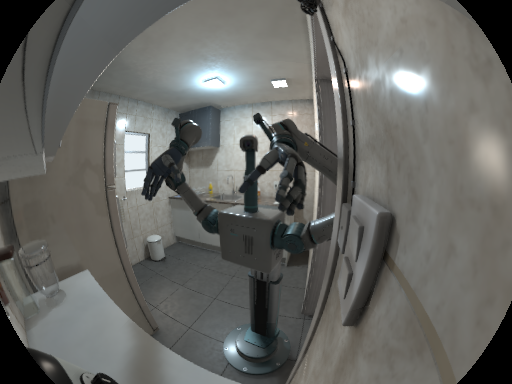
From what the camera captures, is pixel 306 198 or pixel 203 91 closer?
pixel 203 91

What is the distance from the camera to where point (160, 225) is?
2.549 meters

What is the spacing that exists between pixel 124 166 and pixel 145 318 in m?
1.982

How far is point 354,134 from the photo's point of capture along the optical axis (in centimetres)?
20.1

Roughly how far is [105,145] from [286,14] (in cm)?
147.8

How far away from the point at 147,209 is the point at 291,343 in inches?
102.76

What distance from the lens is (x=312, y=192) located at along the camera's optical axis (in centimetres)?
253.0

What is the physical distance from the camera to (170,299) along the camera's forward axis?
143.5 cm

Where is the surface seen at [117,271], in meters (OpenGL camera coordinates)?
(-0.933, -0.536, -0.765)

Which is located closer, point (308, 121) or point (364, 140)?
point (364, 140)

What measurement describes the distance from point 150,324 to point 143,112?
2.754m

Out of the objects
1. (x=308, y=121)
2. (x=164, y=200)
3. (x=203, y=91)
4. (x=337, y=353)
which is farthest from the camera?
(x=164, y=200)

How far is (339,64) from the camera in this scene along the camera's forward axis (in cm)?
22.3

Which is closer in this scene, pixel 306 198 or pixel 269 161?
pixel 269 161

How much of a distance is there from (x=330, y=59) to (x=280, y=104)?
252.0 cm

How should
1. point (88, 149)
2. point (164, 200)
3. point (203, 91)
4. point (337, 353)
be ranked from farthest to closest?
1. point (164, 200)
2. point (203, 91)
3. point (88, 149)
4. point (337, 353)

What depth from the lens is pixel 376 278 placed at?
10.2cm

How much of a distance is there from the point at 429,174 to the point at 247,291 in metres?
2.037

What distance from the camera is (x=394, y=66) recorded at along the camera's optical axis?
64mm

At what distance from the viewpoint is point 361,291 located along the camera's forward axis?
10.7 centimetres

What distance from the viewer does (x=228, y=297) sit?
1596 mm

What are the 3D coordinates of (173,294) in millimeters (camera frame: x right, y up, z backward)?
(-956, -1188, -1527)

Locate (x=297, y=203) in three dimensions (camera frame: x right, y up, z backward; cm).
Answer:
(6.6, -1.8, -26.1)
